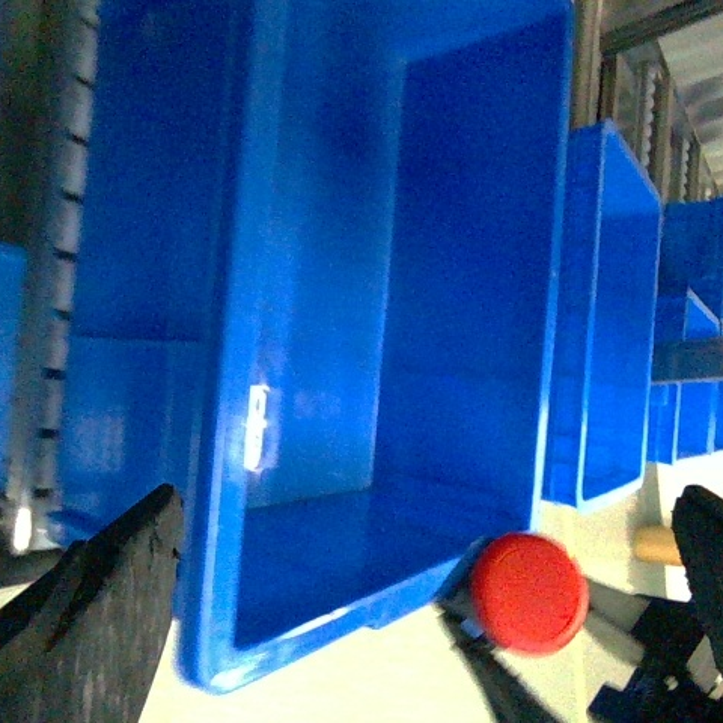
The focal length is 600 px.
1. How far left or right of the fingertips is the large blue crate seen at 312,332? Tell me briefly.
Best guess: 5.1 cm to the left.
2. How far in front of the end effector tip, along its axis, is the large blue crate seen at 312,332? Tell me briefly.
Roughly 38.1 cm ahead of the tips.
